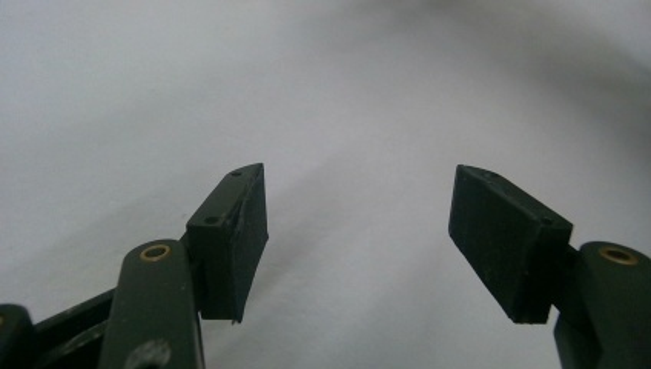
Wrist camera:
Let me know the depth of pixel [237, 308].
Maybe 7.4 centimetres.
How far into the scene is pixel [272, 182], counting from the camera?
15.7 centimetres, roughly.
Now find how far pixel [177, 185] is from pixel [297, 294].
Roughly 6.9 centimetres in a straight line.
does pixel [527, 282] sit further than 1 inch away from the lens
Yes.
